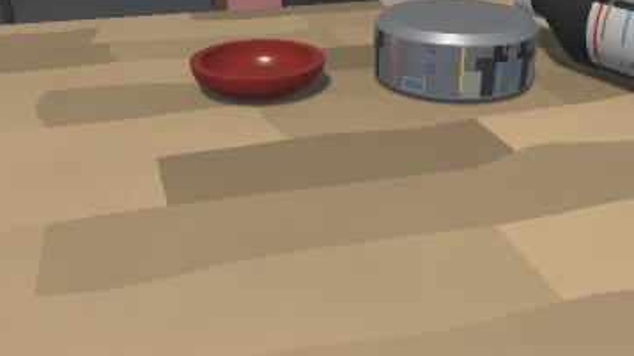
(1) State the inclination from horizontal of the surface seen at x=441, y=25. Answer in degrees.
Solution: 1°.
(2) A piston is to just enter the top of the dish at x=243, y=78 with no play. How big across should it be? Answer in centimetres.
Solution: 5.9 cm.
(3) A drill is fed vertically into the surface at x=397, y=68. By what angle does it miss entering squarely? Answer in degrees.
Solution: 90°.
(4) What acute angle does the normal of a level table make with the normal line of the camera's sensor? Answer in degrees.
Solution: 62°.
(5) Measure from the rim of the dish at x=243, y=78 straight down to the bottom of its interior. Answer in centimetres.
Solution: 1.2 cm.
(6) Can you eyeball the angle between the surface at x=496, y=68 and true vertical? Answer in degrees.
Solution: 0°.
